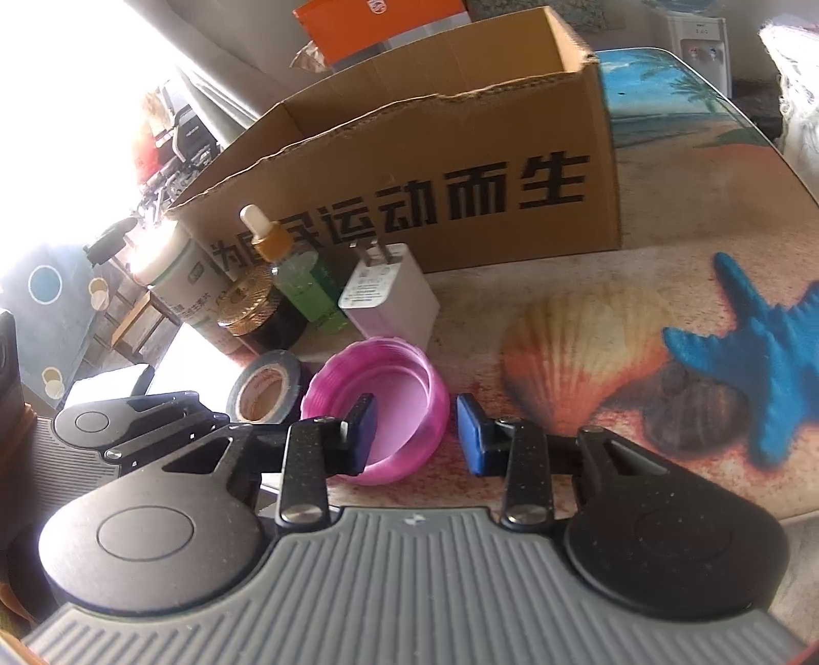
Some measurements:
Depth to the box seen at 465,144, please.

17.4 cm.

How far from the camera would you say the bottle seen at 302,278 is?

23.0 cm.

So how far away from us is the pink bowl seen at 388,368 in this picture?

18.3 cm.

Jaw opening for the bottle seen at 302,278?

3.2 cm.

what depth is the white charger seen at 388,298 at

18.8 cm.

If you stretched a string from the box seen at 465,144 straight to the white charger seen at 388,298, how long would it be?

8.5 cm.

